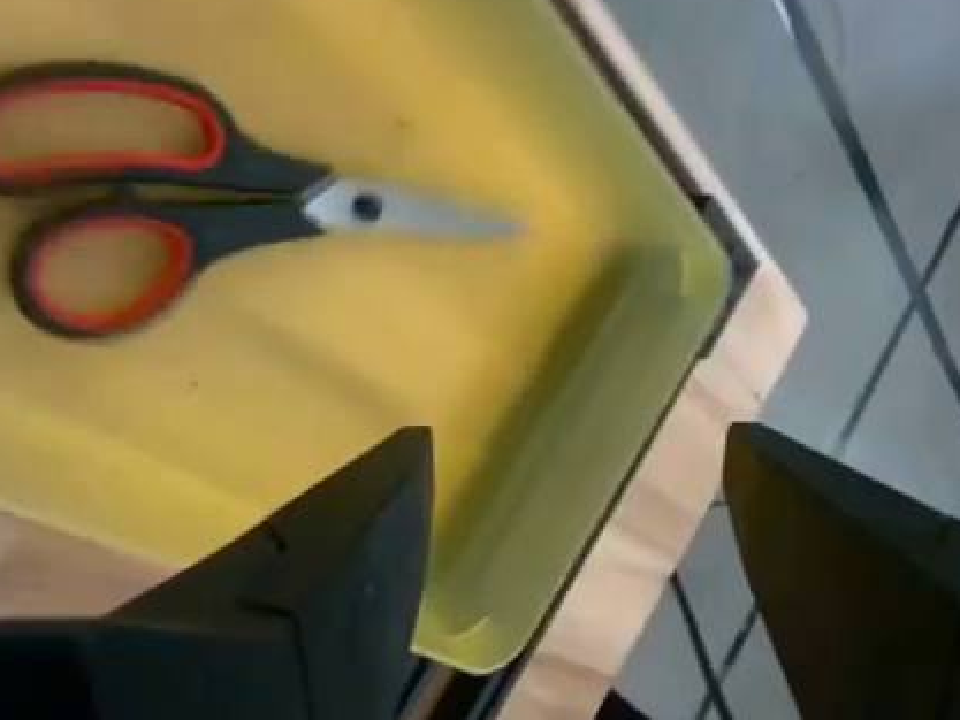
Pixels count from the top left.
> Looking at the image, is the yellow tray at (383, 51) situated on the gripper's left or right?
Left.
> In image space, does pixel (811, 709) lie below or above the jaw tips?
Below.
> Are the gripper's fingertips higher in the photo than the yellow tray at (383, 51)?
No.
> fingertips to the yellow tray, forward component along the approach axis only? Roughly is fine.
0.18 meters.
